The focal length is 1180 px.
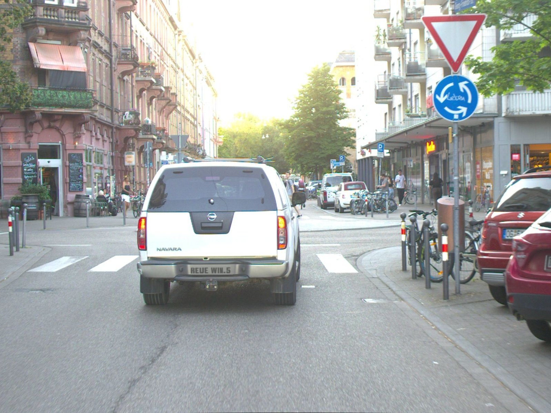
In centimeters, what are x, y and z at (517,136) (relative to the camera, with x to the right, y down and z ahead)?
(883, -253, 4307)

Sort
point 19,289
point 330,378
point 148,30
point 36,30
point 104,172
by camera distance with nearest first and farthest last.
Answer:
point 330,378 < point 19,289 < point 36,30 < point 104,172 < point 148,30

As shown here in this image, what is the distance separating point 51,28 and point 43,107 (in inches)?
128

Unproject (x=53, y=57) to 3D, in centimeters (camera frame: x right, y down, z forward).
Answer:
(-909, -604, 4832)

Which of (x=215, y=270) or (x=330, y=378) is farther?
(x=215, y=270)

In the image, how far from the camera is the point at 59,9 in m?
48.5

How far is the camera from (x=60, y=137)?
1955 inches

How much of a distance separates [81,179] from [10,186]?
2.99m

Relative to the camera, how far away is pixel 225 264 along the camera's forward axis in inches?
524

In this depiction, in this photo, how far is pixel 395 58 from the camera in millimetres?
75964

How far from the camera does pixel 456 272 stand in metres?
16.8

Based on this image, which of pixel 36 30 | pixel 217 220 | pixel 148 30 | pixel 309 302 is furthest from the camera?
pixel 148 30

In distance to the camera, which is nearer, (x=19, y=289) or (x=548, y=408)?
(x=548, y=408)

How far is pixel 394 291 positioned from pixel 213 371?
7036 mm

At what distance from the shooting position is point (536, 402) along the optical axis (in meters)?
8.25

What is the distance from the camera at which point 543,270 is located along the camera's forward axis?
32.8 feet

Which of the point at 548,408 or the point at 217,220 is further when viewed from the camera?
the point at 217,220

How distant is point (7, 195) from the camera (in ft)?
159

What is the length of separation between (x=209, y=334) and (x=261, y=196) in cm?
338

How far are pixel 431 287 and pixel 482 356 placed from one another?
5750 millimetres

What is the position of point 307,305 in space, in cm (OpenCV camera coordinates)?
(39, 121, 1452)

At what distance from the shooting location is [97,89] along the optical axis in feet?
164

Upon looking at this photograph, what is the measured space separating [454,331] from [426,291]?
150 inches
